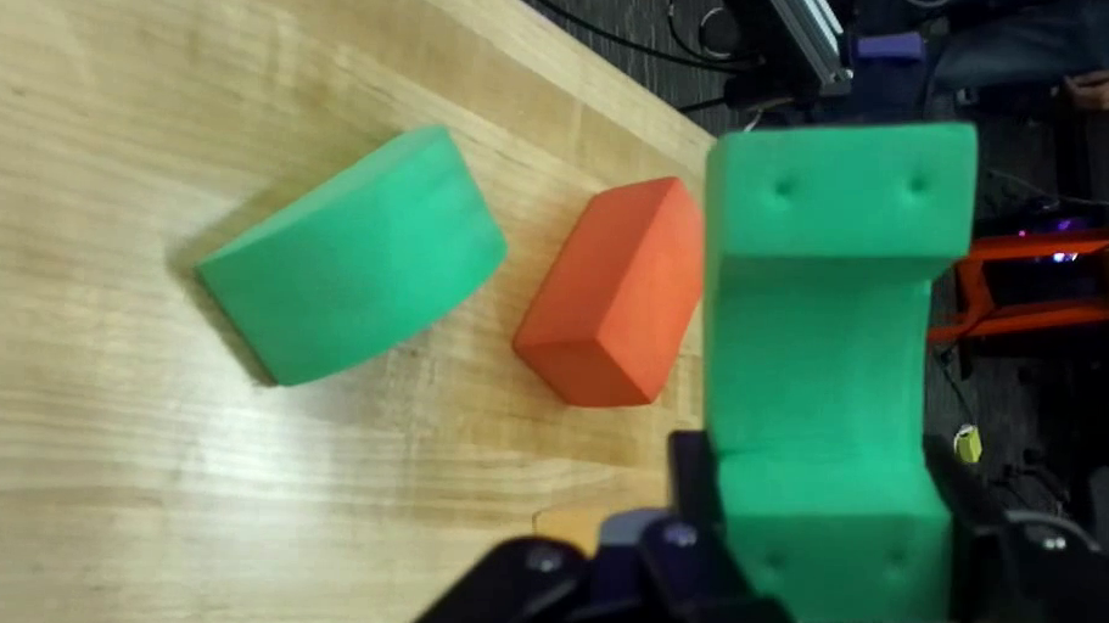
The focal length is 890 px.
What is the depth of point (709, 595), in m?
0.11
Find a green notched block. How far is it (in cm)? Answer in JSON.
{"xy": [840, 203], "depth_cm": 13.9}
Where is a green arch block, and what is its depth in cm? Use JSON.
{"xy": [359, 264], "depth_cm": 20.9}
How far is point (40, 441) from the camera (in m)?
0.19
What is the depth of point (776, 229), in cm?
14.0
